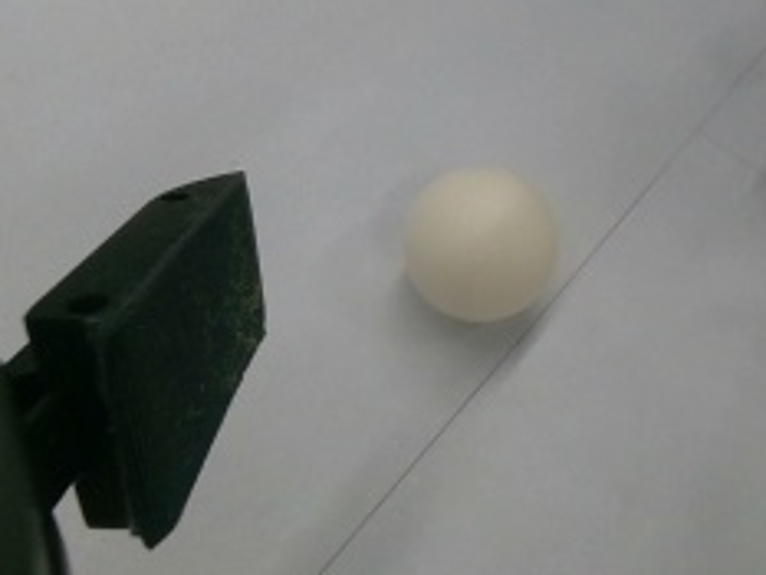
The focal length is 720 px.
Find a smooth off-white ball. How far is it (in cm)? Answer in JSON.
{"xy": [481, 228], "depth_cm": 16.8}
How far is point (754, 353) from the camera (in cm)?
21.3
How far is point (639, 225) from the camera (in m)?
0.229
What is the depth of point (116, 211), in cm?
19.1
